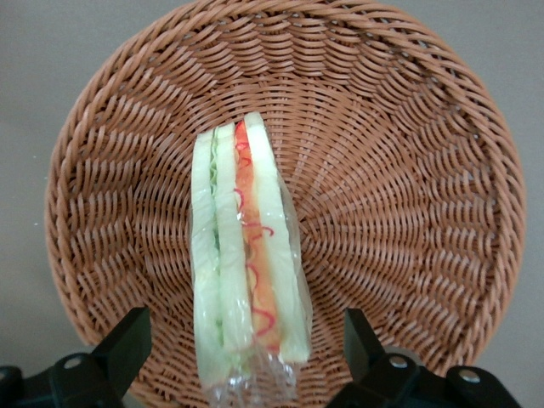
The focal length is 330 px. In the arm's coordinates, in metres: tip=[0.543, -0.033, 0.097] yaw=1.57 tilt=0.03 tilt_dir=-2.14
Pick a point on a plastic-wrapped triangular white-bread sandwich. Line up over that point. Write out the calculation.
Plastic-wrapped triangular white-bread sandwich: pixel (246, 264)
Spot straight below the gripper: (249, 313)
Offset right in the image: about 0.000 m
Offset up in the image: about 0.028 m
Image right, in the arm's axes = (cos(yaw), sin(yaw)) = (cos(1.57), sin(1.57)) = (0.001, 1.000)
Image up, in the arm's axes = (-sin(yaw), cos(yaw)) = (-1.000, 0.001)
Move = offset right * image right + offset up * image up = 0.000 * (0.001, 1.000) + 0.028 * (-1.000, 0.001) = (-0.028, 0.000) m
Goal = tip + move = (0.543, -0.033) + (-0.028, 0.000) = (0.515, -0.033) m
Distance to move = sqrt((-0.028)^2 + 0.000^2) = 0.028 m
Lined up before moving (within 0.02 m)? 0.028 >= 0.02, so no
